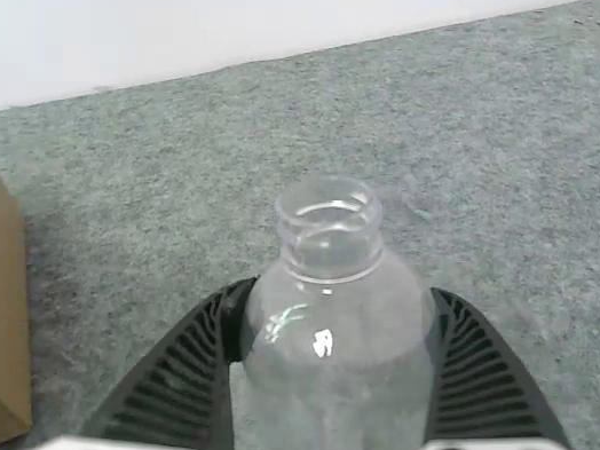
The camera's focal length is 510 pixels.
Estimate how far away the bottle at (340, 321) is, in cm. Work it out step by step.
Actual size ~ 4.2 cm
Endpoints: (244, 321), (435, 321)
Size in the image = 435 - 244 = 191 px
Distance = focal length * actual size / size in the image = 510 * 4.2 / 191 = 11.2 cm
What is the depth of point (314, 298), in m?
0.108
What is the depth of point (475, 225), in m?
0.294
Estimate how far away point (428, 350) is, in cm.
10.9
